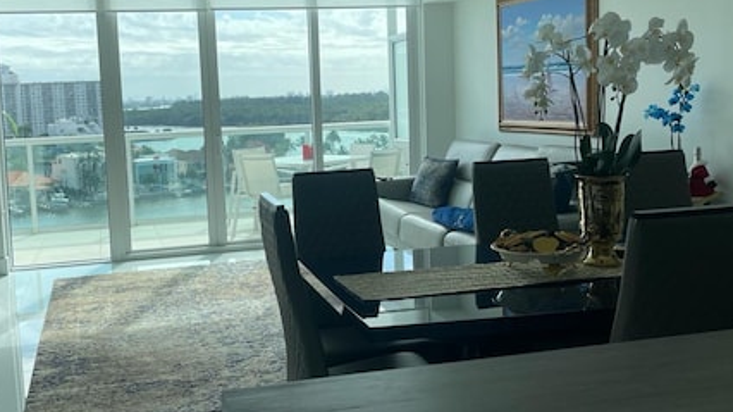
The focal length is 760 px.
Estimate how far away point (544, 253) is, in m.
2.543
